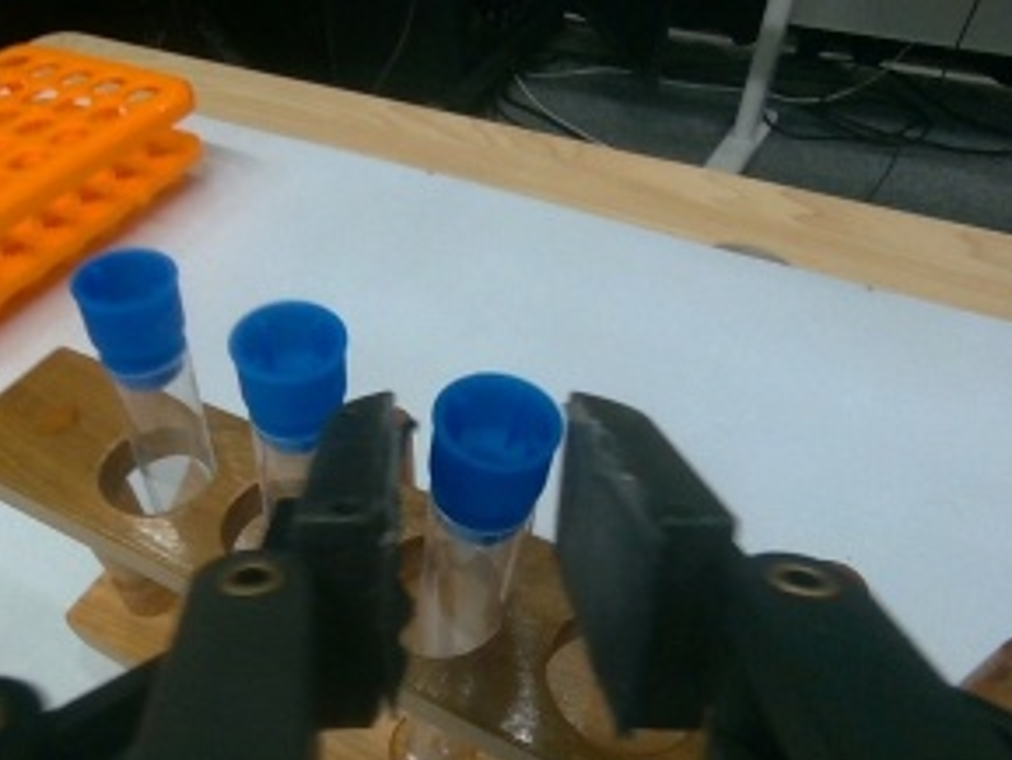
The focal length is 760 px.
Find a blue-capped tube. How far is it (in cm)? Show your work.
Position in the image: (124, 285)
Endpoints: (116, 254), (192, 494)
Apparent size = sqrt((192 - 116)^2 + (494 - 254)^2) = 252 px
True size: about 4.5 cm
Depth = focal length * true size / apparent size = 760 * 4.5 / 252 = 13.6 cm
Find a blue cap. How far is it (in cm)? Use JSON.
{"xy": [288, 341], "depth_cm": 9.8}
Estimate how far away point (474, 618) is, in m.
0.112
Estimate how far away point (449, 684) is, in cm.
11.3
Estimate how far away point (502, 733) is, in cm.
10.8
